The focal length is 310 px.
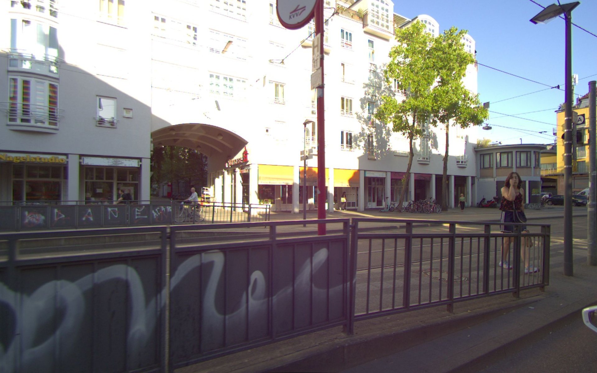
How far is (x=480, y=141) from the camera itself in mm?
39962

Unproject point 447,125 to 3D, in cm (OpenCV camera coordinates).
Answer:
(1593, -664, 3325)

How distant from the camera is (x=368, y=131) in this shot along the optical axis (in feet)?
88.9

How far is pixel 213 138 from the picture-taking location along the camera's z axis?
86.6 feet

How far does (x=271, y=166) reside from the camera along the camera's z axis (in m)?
22.1

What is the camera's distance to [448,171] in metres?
33.3

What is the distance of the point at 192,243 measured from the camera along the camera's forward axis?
30.2ft

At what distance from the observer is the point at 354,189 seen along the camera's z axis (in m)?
30.2

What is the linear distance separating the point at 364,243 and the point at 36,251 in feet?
28.8

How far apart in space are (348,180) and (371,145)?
161 inches

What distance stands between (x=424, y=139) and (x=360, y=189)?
986cm

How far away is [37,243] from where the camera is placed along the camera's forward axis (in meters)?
7.85

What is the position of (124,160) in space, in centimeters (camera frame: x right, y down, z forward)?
(-1001, -156, 1741)

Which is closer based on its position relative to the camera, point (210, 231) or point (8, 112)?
point (210, 231)

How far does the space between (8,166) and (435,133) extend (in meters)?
34.2

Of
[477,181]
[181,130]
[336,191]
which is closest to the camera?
[181,130]

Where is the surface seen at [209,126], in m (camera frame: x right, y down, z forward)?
(-7.04, -4.59, 23.52)

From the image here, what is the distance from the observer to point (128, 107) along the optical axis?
57.1 ft

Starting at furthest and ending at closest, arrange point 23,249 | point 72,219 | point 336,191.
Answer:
point 336,191
point 72,219
point 23,249

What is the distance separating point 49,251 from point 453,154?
35283 millimetres

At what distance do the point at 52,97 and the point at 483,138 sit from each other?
44152 mm

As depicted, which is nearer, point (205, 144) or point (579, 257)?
point (579, 257)

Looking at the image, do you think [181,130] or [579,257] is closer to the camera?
[579,257]
